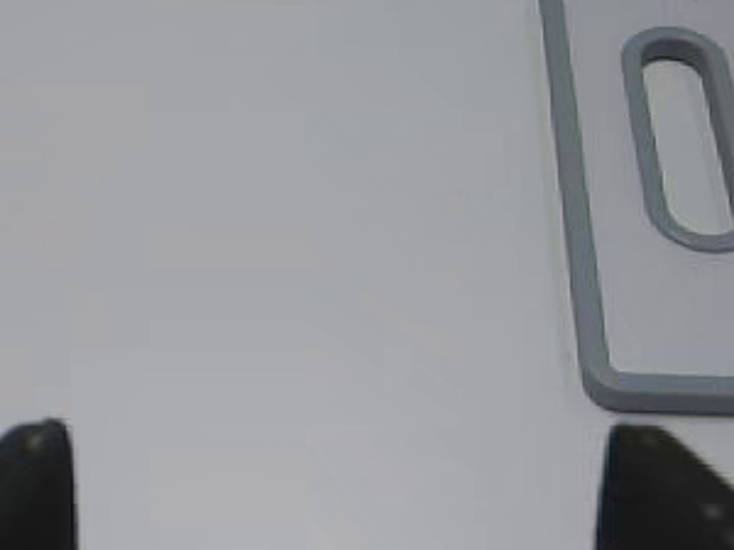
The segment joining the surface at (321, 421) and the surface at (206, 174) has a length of 0.116 metres.
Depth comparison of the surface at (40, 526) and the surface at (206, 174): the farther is the surface at (206, 174).
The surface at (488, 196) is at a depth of 0.445 metres.
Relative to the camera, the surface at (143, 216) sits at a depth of 0.441 metres.
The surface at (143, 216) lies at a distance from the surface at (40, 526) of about 0.342 metres.
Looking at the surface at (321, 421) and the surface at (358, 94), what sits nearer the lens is the surface at (321, 421).
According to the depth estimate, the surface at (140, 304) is 0.417 metres from the camera.
